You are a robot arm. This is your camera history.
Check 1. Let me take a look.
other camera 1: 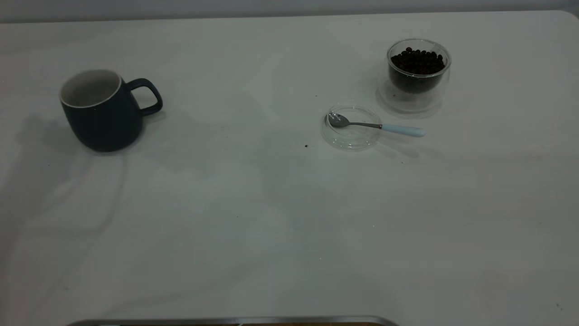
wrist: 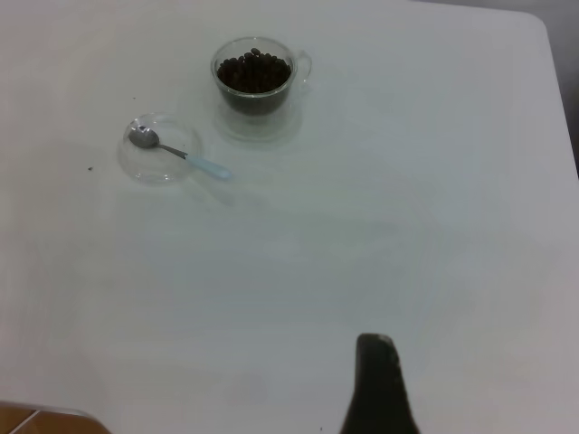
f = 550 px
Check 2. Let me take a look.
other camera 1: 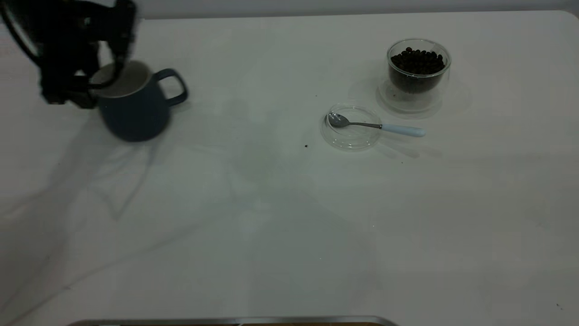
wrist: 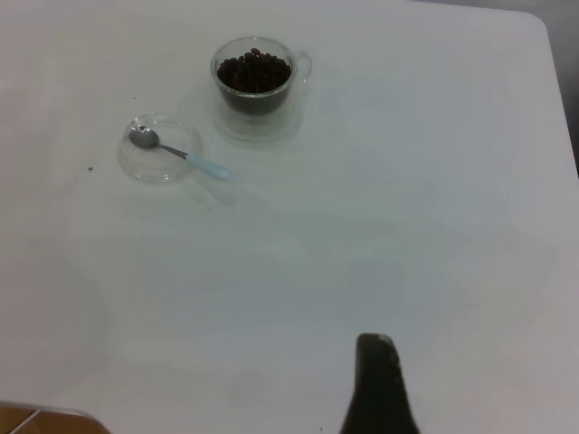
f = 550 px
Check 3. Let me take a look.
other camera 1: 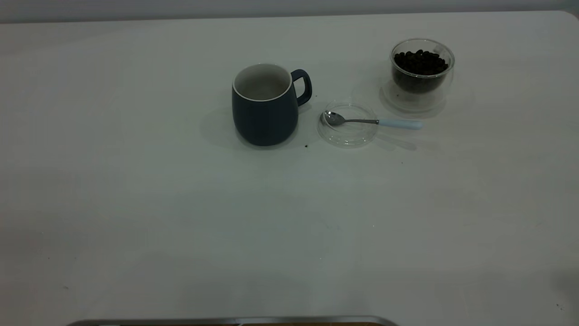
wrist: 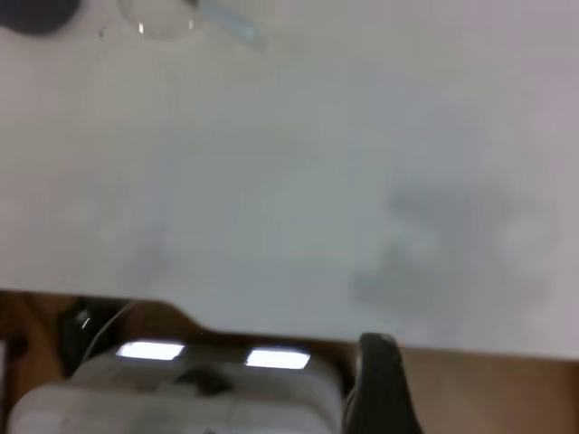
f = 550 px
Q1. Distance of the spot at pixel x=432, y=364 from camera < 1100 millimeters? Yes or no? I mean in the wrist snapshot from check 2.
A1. yes

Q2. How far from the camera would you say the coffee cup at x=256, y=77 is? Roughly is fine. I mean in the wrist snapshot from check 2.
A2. It's roughly 563 millimeters from the lens.

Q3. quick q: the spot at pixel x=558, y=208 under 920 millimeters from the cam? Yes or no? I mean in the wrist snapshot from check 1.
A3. yes

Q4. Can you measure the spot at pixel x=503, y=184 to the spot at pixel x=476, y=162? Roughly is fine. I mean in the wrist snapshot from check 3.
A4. About 30 millimeters apart.

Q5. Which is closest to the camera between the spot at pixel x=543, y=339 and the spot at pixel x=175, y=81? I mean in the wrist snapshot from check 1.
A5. The spot at pixel x=543, y=339 is nearer the lens.

